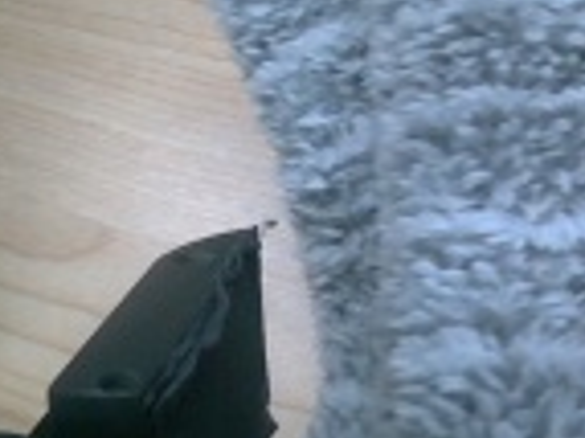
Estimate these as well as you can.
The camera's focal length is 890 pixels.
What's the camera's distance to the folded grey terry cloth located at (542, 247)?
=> It's roughly 7.1 cm from the lens.
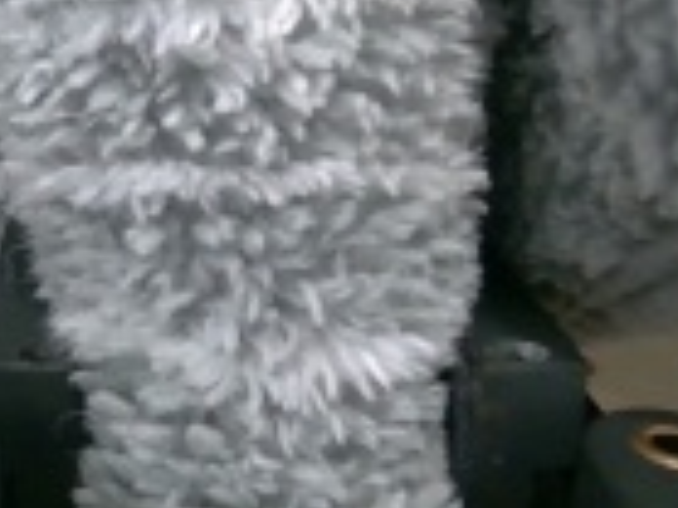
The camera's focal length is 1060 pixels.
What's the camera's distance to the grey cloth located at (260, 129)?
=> It's roughly 7.0 cm from the lens.
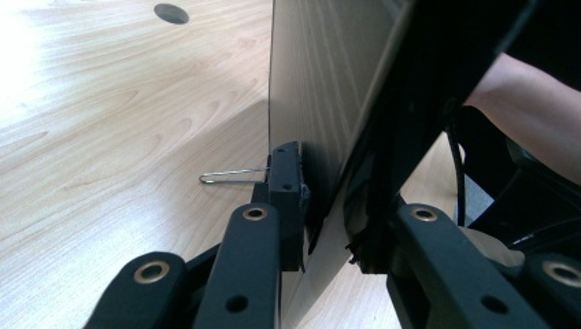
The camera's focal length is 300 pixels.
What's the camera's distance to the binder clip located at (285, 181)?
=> It's roughly 8.9 cm from the lens.
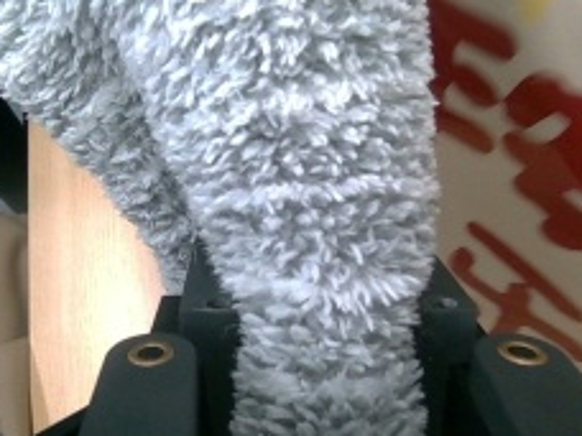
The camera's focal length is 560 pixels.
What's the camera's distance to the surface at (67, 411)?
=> It's roughly 24.1 cm from the lens.
